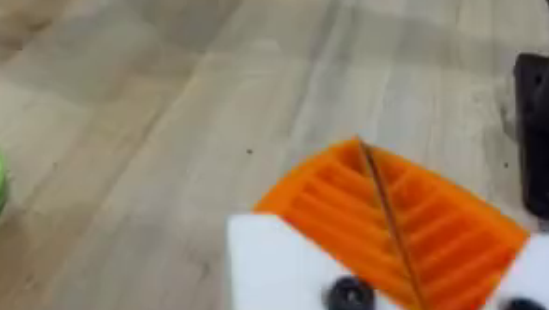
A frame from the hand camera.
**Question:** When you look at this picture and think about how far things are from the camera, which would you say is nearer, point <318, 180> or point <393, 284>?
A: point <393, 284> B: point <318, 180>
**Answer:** A

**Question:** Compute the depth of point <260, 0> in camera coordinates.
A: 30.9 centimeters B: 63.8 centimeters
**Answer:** B

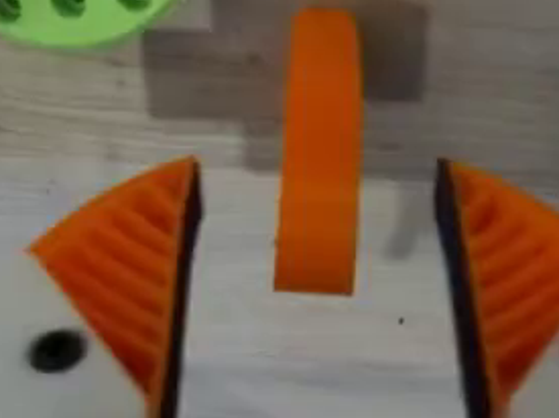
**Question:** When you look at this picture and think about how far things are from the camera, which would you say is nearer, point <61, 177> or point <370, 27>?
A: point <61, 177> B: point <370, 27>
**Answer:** B

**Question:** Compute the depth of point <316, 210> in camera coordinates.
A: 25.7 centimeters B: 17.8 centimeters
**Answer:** B

